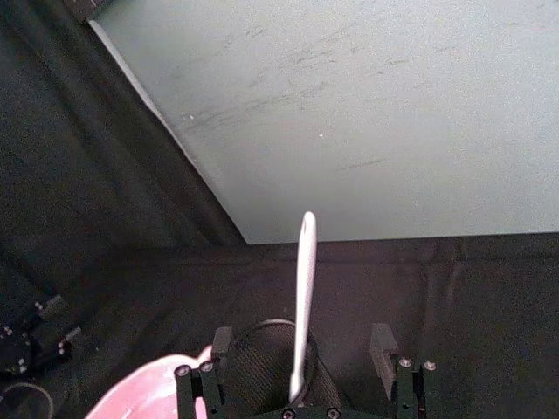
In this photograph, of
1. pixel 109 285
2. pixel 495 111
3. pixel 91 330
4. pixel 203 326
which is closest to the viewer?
pixel 203 326

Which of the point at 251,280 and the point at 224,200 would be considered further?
the point at 224,200

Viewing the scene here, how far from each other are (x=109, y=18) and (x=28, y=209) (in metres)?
0.488

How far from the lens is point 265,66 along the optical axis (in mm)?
706

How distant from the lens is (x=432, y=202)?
0.743 meters

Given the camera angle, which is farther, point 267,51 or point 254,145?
point 254,145

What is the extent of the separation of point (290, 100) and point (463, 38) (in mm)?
333

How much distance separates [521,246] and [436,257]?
0.081 meters

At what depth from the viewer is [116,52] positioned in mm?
849

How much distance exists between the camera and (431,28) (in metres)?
0.540

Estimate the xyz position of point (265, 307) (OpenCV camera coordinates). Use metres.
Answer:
(-0.019, 0.131, 0.464)

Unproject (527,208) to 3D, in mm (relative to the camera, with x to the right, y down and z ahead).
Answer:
(482, -4, 662)

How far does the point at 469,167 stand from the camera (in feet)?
2.163

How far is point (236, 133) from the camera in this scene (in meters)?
0.858

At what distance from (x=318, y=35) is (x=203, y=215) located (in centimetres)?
60.1

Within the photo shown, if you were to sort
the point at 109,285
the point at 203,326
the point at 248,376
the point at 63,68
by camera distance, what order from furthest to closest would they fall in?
the point at 63,68 > the point at 109,285 > the point at 203,326 > the point at 248,376

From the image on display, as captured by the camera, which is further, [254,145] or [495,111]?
[254,145]

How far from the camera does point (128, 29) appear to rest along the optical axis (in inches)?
31.18

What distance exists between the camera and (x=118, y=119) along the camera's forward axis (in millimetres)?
881

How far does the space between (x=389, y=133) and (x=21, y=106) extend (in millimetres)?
813

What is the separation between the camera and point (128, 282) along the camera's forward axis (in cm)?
71.0

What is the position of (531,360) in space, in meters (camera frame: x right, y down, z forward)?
(0.199, 0.119, 0.268)

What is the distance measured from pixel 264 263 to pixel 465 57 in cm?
45.9
